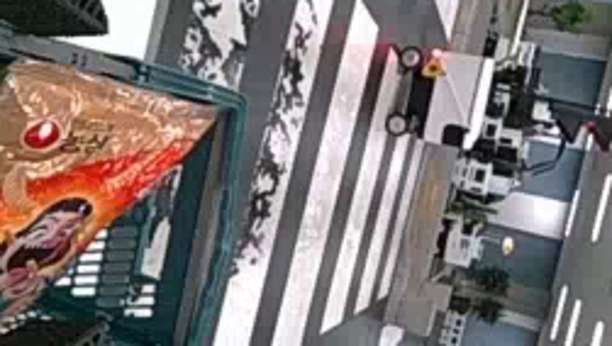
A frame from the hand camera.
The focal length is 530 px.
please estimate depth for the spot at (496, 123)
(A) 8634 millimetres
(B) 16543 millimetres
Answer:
(A) 8634 millimetres
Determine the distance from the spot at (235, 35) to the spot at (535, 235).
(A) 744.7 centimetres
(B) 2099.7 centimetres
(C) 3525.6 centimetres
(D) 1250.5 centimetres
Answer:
(D) 1250.5 centimetres
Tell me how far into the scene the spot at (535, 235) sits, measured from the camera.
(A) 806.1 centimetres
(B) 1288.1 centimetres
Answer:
(B) 1288.1 centimetres
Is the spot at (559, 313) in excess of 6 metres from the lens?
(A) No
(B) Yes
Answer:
(B) Yes
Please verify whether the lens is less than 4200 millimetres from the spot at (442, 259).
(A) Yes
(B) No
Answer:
(B) No
